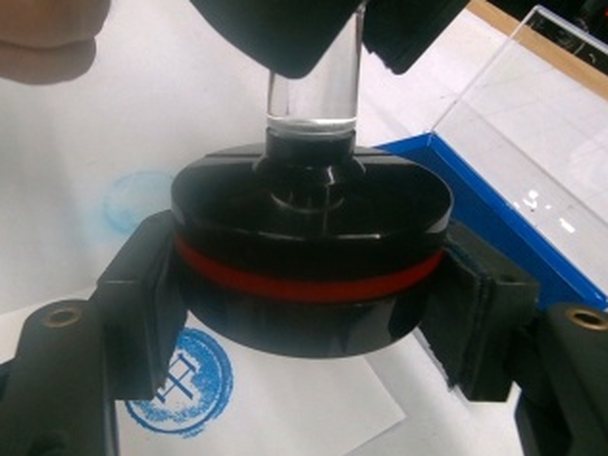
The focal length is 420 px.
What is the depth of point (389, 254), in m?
0.07
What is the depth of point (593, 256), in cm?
23.8
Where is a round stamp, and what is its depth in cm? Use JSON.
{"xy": [187, 403], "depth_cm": 15.9}
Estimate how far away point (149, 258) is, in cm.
7.6
